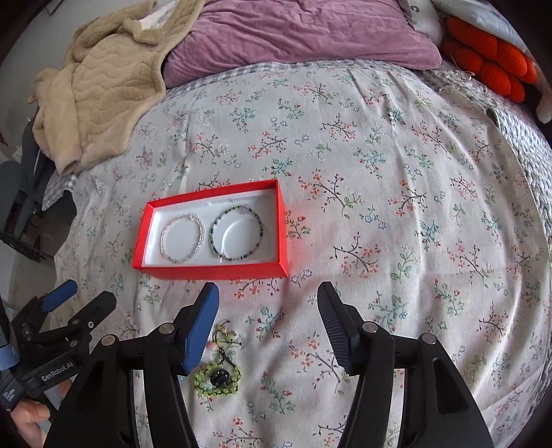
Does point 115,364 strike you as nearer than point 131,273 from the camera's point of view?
Yes

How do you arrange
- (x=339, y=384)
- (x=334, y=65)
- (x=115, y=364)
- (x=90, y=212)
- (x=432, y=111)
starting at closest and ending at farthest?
(x=115, y=364), (x=339, y=384), (x=432, y=111), (x=334, y=65), (x=90, y=212)

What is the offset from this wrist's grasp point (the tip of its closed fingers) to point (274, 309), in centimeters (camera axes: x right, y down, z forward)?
(0.3, 4.7, 8.9)

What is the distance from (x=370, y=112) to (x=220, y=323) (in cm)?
37.2

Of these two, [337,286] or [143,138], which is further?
[143,138]

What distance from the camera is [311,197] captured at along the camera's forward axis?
10.32 inches

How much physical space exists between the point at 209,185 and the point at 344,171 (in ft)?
0.643

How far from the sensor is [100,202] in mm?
412

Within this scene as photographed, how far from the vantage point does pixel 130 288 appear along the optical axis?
0.262 metres

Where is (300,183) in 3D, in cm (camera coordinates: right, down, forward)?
(4.0, -6.5, 27.2)

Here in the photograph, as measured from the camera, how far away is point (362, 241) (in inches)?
8.87

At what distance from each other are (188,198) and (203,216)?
3.1 cm

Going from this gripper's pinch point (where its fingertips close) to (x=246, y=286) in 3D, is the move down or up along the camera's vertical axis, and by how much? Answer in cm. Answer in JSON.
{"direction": "down", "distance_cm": 2.6}

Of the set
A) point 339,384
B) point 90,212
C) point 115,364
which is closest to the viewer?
point 115,364

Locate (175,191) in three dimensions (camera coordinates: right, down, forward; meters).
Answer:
(-0.152, -0.066, 0.313)

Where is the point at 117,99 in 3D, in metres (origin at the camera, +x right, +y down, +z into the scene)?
(-0.464, -0.404, 0.421)

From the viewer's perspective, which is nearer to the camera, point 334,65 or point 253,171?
point 253,171

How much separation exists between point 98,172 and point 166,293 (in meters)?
0.438

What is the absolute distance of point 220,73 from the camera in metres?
0.409

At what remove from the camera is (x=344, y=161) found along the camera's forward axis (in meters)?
0.267

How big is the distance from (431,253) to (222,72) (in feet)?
1.862

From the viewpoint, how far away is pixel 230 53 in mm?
398

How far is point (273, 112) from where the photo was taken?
0.315 metres

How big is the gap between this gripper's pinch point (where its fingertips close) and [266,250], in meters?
0.090

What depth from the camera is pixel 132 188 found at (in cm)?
35.2

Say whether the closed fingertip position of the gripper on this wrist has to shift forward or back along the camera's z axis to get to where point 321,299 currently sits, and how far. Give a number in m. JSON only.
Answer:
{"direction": "back", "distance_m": 0.024}

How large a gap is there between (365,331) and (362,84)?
0.405m
